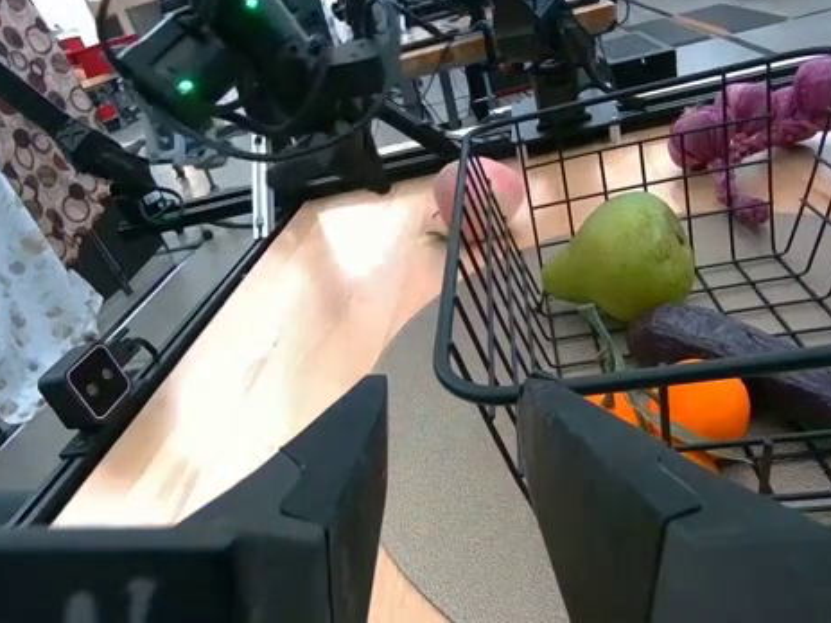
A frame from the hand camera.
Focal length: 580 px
If you traced a finger across the picture starting from its left side, would it hit the eggplant at column 812, row 397 after the pear at column 620, row 270? yes
Always grabbing the rightmost remaining item in view, which of the pear at column 620, row 270 or the eggplant at column 812, row 397 gets picked second? the pear
If the photo is rotated 90 degrees clockwise, which ends up farther right: the pear at column 620, row 270 or the eggplant at column 812, row 397? the pear
